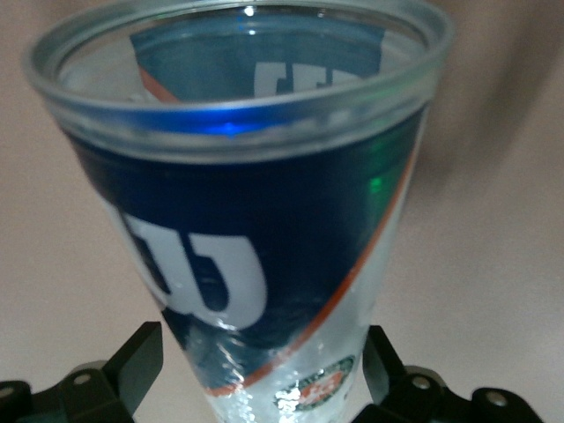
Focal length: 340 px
I'm teleoperating. How do I nudge the gripper in its own frame to get to the tube at (239, 239)?
A) left by 0 centimeters, up by 6 centimeters, back by 6 centimeters
B) left by 0 centimeters, down by 6 centimeters, back by 6 centimeters
A)
